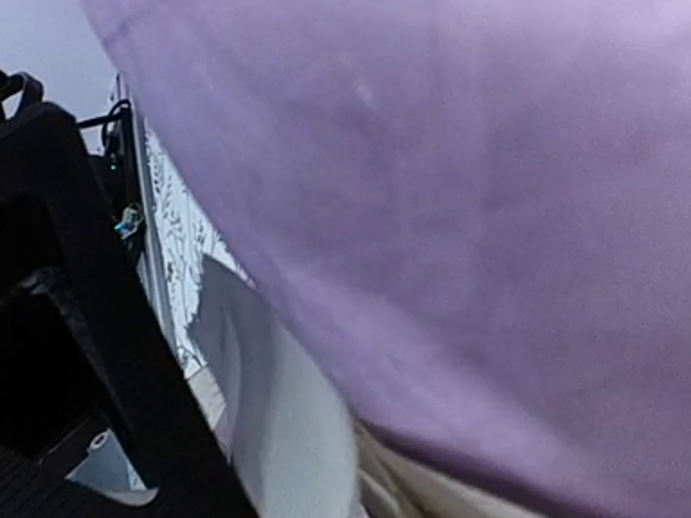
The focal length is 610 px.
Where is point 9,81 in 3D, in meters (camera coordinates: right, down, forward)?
(-0.062, -0.033, 0.099)

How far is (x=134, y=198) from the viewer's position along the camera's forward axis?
0.482 m

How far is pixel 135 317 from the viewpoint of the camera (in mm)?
84

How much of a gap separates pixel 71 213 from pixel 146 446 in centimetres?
3.6

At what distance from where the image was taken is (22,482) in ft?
0.224

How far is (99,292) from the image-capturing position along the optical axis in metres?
0.083

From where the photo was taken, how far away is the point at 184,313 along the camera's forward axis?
35.0 centimetres

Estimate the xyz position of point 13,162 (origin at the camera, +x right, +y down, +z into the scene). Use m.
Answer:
(-0.050, -0.015, 0.083)

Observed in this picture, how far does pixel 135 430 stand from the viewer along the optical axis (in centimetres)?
7.6

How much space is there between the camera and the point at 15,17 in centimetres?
56.9

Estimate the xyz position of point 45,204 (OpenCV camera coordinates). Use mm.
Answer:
(-45, -8, 84)

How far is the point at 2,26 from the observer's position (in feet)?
1.868

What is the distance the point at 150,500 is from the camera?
0.072 meters
